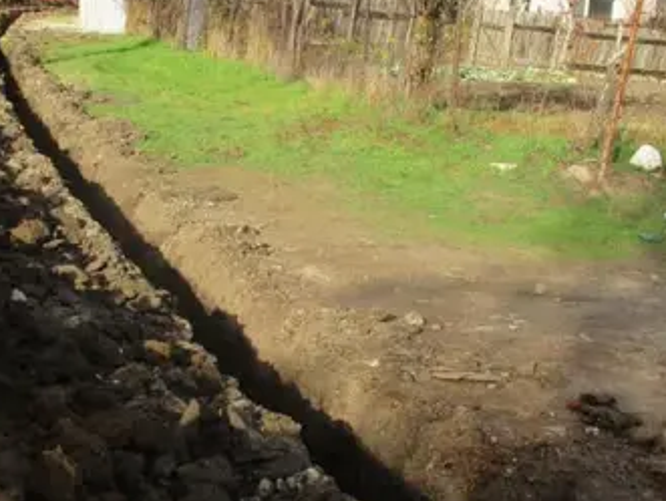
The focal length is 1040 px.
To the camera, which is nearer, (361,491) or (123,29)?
(361,491)

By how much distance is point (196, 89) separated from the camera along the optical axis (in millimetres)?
15880

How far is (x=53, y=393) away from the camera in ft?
12.5

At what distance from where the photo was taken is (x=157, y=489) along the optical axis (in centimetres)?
348

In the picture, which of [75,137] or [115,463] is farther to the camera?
[75,137]

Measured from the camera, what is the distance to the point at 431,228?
27.8 ft

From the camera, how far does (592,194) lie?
9.75 m

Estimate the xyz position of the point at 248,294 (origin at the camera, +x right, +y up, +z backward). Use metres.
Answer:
(-0.55, -0.29, -6.71)

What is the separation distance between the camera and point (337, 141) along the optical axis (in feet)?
38.6

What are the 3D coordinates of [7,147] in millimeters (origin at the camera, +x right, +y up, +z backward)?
(-3129, 985, -9841)

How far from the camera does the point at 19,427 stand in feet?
11.3

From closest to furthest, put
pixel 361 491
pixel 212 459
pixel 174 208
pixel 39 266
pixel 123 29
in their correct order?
pixel 212 459, pixel 361 491, pixel 39 266, pixel 174 208, pixel 123 29

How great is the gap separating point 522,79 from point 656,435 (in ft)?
57.0

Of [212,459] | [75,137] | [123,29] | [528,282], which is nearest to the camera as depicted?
[212,459]

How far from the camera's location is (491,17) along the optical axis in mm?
25184

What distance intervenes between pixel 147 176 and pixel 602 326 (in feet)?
16.7

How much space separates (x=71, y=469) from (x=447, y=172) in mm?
7938

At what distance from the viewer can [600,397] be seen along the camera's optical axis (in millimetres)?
5046

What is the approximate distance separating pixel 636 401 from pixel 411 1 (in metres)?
10.6

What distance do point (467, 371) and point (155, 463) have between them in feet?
7.19

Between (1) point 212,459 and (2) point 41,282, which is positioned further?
(2) point 41,282

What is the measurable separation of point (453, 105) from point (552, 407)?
28.9 ft

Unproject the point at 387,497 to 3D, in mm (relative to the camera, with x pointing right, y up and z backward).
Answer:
(248, -1137, -4775)
